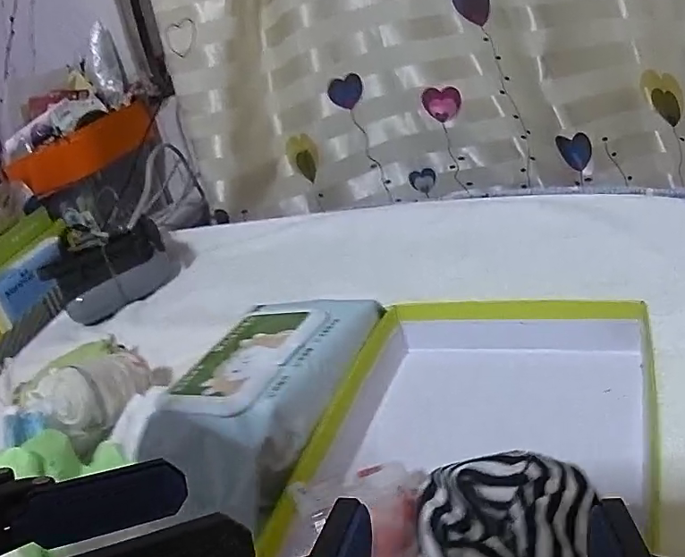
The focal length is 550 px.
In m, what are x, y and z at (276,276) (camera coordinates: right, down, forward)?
(-0.062, -0.003, 0.515)

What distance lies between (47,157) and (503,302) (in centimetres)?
83.7

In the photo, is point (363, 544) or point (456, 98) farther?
point (456, 98)

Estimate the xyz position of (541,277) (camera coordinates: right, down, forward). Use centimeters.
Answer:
(14.1, -0.3, 37.6)

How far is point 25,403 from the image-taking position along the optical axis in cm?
41.3

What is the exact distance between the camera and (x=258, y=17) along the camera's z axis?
2.260ft

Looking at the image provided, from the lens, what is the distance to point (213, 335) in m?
0.454

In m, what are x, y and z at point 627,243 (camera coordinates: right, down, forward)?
(0.216, -0.033, 0.385)

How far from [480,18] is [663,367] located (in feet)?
1.741

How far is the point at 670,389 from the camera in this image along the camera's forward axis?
24.6 cm

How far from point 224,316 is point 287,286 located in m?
0.061

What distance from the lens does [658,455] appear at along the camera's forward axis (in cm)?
17.8

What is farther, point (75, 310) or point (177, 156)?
point (177, 156)

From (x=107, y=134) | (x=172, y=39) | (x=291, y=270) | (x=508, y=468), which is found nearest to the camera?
(x=508, y=468)

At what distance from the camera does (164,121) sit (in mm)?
958

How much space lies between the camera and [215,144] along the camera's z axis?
73.4 cm

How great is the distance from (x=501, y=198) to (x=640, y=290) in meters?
0.211

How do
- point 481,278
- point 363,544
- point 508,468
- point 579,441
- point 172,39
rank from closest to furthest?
1. point 363,544
2. point 508,468
3. point 579,441
4. point 481,278
5. point 172,39

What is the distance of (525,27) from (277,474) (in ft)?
1.806

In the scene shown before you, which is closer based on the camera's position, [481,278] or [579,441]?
[579,441]

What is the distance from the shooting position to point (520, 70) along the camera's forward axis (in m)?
0.617

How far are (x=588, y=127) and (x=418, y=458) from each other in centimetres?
49.8

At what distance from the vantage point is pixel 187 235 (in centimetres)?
72.7
